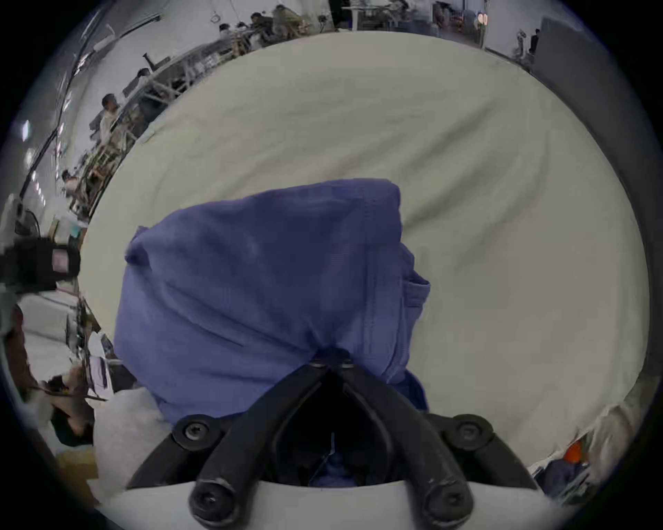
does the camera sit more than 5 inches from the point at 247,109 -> Yes
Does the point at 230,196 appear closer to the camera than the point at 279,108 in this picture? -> Yes
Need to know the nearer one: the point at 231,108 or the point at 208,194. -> The point at 208,194
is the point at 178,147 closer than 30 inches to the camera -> Yes
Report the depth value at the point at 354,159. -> 6.1 inches
